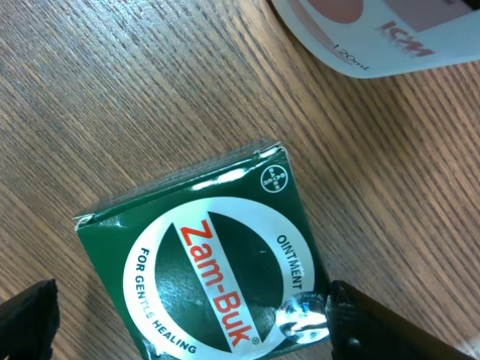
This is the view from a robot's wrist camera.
**Question:** If image x increased to the left instead, would the x of the bottle at pixel <376, 38> minus the x of the green square packet at pixel <199, 242> be positive or negative?
**Answer:** negative

**Question:** Suppose a robot labels objects in order along a horizontal pass, and the bottle at pixel <376, 38> gets an earlier label than the green square packet at pixel <199, 242>. Did it start at the right or left?
**Answer:** right

